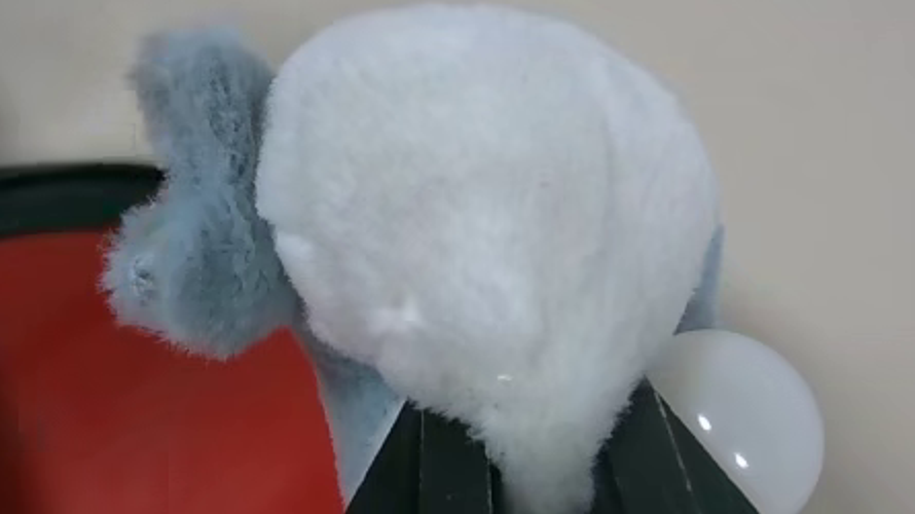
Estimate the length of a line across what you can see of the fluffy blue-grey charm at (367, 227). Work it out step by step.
Physical size: about 5.5 cm
Opposite edges: (153, 147), (667, 341)
Apparent size = sqrt((667 - 153)^2 + (341 - 147)^2) = 549 px
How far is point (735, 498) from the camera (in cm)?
6.7
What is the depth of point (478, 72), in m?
0.075
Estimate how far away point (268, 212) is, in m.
0.081
